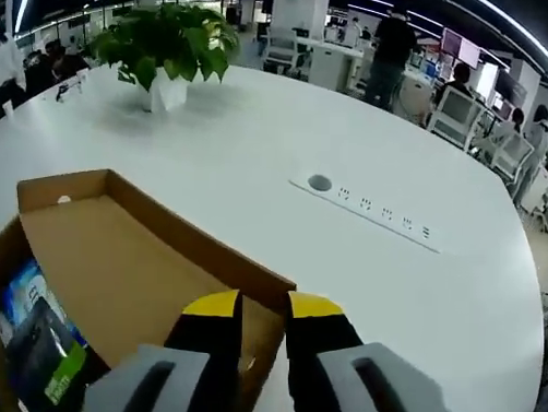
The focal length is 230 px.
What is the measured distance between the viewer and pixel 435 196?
16.52 inches

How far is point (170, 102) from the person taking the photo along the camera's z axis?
0.52 meters

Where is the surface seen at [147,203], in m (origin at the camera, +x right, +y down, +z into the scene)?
(-0.153, -0.001, 0.250)

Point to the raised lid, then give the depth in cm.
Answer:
[145, 261], 21.3 cm

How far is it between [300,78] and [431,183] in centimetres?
300.2

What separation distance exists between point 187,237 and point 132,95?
2.196ft

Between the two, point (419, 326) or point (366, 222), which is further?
point (366, 222)

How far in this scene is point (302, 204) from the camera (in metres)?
0.35

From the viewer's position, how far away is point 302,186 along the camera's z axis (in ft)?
1.25

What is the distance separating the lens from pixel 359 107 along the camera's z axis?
71.7cm

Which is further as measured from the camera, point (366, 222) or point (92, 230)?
point (366, 222)

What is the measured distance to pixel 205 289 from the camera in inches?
8.57

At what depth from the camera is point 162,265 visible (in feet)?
0.72

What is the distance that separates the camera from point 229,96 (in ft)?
2.06

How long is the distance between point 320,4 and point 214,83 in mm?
5131

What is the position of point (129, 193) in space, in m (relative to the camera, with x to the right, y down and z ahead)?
(-0.190, -0.013, 0.260)

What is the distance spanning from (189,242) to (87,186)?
18.1 centimetres

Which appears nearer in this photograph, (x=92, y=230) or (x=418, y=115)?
(x=92, y=230)
